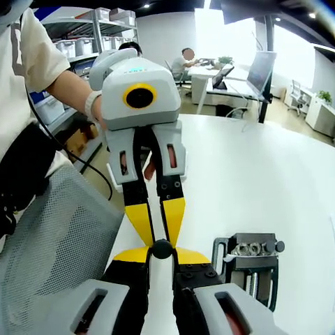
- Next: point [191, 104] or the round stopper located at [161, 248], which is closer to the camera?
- the round stopper located at [161, 248]
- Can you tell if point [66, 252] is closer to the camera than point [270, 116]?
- yes
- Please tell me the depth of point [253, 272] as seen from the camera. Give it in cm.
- 15.9 centimetres
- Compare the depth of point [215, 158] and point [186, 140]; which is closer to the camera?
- point [215, 158]
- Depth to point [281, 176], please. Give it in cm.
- 32.9 centimetres
